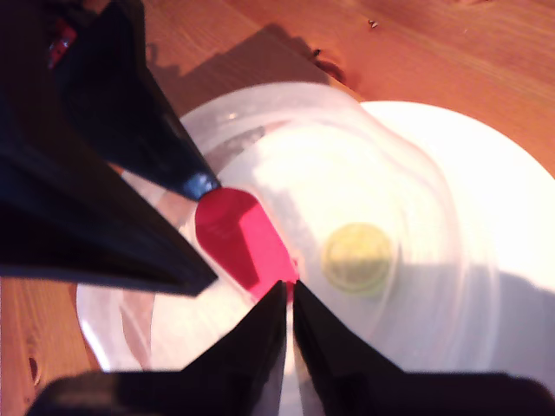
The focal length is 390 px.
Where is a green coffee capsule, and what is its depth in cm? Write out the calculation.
Position in the image: (357, 256)
Endpoints: (349, 293), (363, 222)
Span in the image = √((363 - 349)² + (293 - 222)²) = 72 px
True span ≈ 3.6 cm
Distance = focal length · true span / span in the image = 390 · 3.6 / 72 = 19.5 cm
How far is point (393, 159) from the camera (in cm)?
20.0
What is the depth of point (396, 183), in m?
0.197
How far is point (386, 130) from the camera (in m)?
0.204
